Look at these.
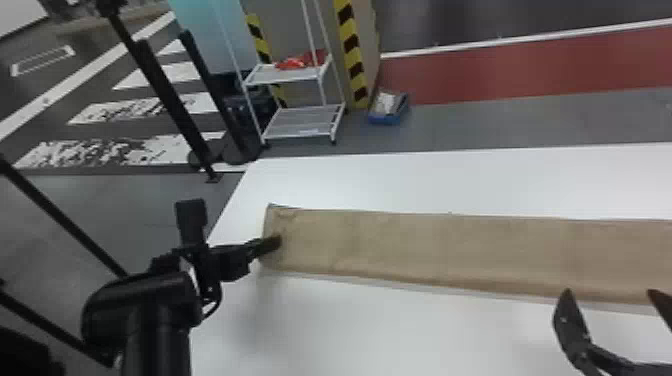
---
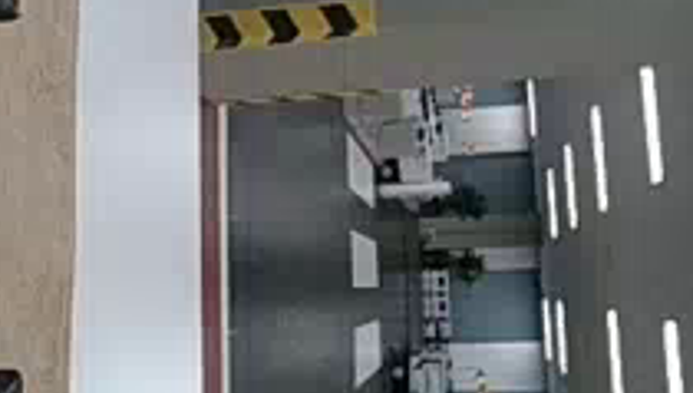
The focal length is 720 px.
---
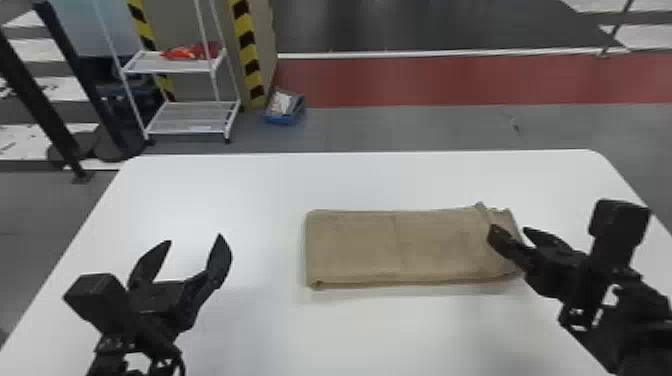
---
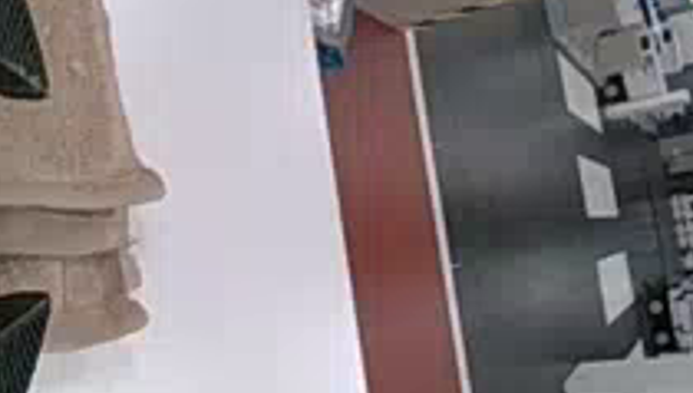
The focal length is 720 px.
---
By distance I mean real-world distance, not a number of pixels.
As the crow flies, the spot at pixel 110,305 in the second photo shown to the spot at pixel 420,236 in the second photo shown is 33.8 feet.
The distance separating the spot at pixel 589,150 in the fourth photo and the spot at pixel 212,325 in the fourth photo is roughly 23.0 feet.
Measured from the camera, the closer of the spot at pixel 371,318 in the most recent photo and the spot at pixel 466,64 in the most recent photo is the spot at pixel 371,318 in the most recent photo.
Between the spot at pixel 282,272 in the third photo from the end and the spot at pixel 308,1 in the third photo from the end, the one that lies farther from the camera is the spot at pixel 282,272 in the third photo from the end.
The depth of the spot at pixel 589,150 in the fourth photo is 22.8 feet.
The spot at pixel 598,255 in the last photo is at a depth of 20.7 feet.
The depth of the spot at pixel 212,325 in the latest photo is 1.2 feet.
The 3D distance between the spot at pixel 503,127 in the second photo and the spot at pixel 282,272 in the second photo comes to 22.1 feet.
